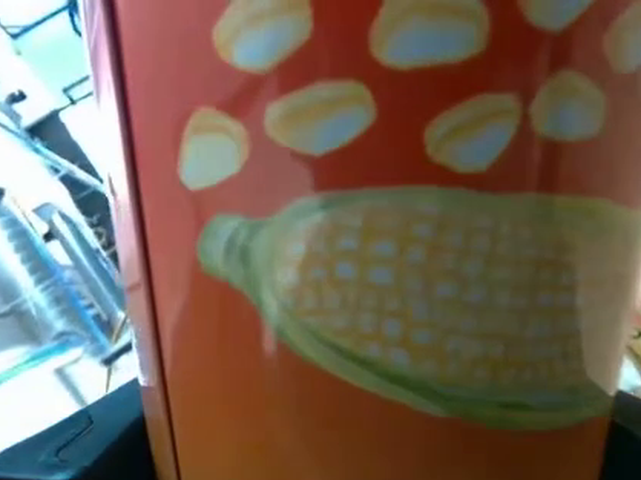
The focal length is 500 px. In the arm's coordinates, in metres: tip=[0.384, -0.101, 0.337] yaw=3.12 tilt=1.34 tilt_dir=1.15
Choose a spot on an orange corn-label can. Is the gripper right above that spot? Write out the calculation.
Orange corn-label can: at (391, 307)
Spot straight below the gripper: right of the picture
Gap right in the picture ≈ -0.009 m
Gap up in the picture ≈ 0.053 m
Picture right, in the arm's axes = (cos(yaw), sin(yaw)) = (cos(3.12), sin(3.12)) = (-1.000, 0.022)
Picture up, in the arm's axes = (-sin(yaw), cos(yaw)) = (-0.022, -1.000)
Move = gap right × picture right + gap up × picture up = -0.009 × (-1.000, 0.022) + 0.053 × (-0.022, -1.000) = (0.008, -0.053) m
Target = tip + move = (0.384, -0.101) + (0.008, -0.053) = (0.392, -0.154) m
Length of the move = √(0.008² + (-0.053)²) = 0.054 m
Lined up (within 0.02 m)? 0.054 ≥ 0.02, so no
